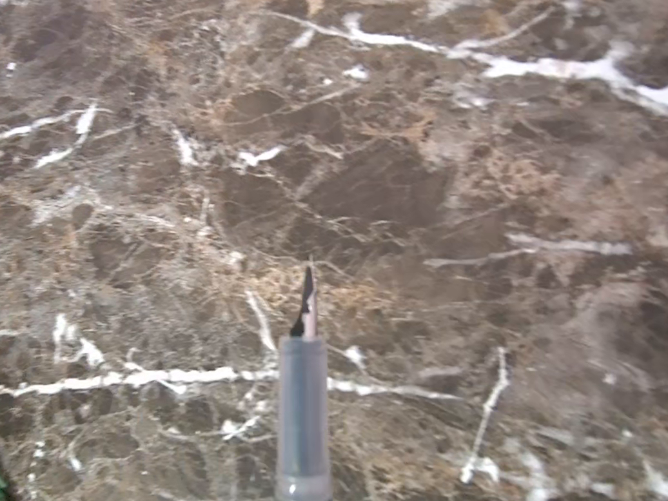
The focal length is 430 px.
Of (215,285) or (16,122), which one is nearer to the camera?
(215,285)

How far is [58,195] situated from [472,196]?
25.4cm

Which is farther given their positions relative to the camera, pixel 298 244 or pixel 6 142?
pixel 6 142

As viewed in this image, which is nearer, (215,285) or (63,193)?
(215,285)

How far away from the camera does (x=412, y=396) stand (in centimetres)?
19.5

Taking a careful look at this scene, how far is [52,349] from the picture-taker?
243 millimetres

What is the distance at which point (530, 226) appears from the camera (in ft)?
0.677

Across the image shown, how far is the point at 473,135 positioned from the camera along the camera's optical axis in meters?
0.225

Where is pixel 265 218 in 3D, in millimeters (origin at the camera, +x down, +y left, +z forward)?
(-16, 38, 236)

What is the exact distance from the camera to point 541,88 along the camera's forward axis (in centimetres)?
22.4

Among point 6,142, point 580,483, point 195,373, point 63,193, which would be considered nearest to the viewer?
point 580,483

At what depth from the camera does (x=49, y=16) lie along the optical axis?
1.066ft

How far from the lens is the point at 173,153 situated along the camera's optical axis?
263mm

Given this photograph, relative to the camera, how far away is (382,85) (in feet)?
0.800

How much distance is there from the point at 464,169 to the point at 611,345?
95 mm

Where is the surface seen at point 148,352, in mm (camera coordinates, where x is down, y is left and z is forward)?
(53, 103, 229)

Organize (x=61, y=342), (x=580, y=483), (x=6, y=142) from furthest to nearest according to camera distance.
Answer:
(x=6, y=142) > (x=61, y=342) > (x=580, y=483)

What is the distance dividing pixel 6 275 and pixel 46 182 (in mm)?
63

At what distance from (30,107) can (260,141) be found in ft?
0.617

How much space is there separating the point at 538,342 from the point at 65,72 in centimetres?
34.0

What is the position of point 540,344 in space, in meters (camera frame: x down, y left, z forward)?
(0.038, -0.087, 0.191)

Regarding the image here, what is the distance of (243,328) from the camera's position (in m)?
0.221

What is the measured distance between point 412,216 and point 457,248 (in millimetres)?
26
